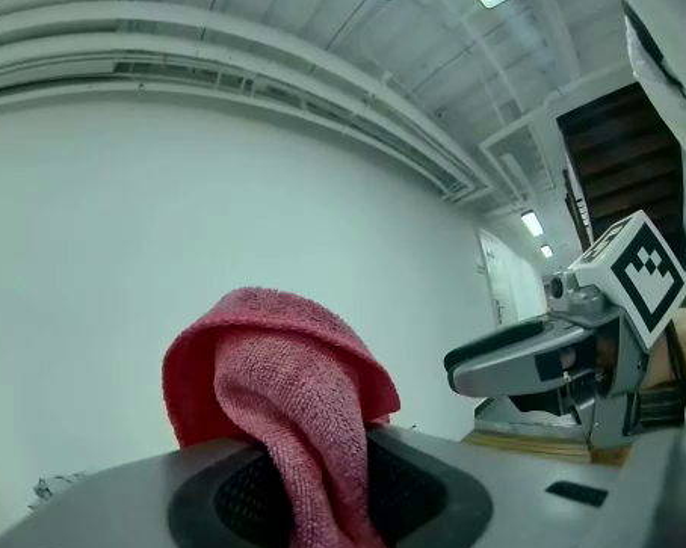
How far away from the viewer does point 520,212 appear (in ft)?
9.755

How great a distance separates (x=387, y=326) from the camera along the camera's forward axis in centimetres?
139.9

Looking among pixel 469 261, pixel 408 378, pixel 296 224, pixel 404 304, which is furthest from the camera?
pixel 469 261

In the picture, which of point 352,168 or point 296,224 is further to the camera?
point 352,168

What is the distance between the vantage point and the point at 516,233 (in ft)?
12.361

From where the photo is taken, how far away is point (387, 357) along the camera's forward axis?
1.329 meters

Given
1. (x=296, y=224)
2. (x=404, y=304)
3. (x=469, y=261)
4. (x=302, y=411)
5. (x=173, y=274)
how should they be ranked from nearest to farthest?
(x=302, y=411)
(x=173, y=274)
(x=296, y=224)
(x=404, y=304)
(x=469, y=261)

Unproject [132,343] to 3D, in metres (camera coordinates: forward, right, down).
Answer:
(0.615, -0.771, 0.226)

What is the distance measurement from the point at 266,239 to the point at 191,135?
0.724m

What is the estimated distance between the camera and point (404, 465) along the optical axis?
0.206 feet

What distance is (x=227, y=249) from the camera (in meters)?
0.954

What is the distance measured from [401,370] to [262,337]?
4.826 ft

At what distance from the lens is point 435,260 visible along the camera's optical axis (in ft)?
6.519

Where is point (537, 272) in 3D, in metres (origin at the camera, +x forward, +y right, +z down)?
(4.543, 4.527, -0.194)

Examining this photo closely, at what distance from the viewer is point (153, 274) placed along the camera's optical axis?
0.739 m

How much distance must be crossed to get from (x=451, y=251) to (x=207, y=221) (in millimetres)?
2119

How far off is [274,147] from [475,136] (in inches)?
73.62

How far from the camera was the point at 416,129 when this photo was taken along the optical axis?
1.646 metres

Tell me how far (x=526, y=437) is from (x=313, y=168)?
2.586m

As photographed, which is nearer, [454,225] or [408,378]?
[408,378]

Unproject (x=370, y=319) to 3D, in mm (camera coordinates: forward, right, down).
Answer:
(1337, 169, 268)

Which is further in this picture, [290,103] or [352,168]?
[352,168]

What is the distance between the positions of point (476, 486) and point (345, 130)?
5.993 ft
